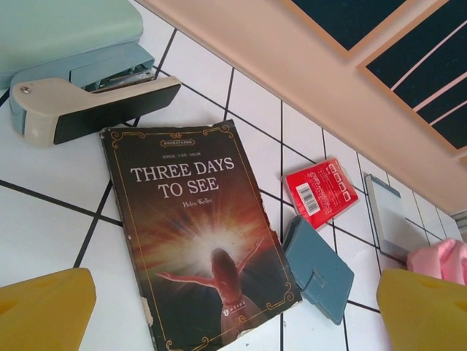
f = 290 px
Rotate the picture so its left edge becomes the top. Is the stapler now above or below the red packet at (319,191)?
above

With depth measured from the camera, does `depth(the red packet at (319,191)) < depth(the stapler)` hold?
no

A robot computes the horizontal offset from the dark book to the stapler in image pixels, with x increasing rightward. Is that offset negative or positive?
negative

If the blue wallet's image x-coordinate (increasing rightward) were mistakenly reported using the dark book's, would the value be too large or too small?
too small

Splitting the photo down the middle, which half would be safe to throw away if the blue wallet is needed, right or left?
left

